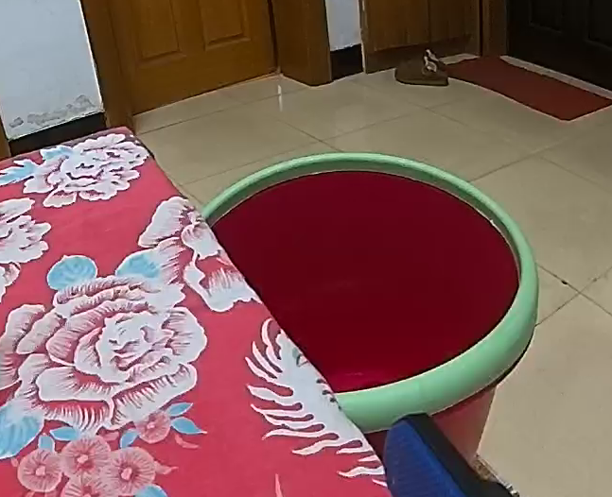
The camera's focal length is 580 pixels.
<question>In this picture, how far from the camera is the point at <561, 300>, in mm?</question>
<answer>I'd say 1149 mm.</answer>
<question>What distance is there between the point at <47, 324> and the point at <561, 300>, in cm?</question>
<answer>Estimated: 110.5 cm.</answer>
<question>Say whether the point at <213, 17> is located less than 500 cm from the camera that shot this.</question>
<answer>Yes</answer>
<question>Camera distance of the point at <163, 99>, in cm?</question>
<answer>225.9 cm.</answer>
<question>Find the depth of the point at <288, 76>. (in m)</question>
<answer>That's 2.494 m.</answer>
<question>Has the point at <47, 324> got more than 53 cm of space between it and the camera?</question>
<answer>No</answer>
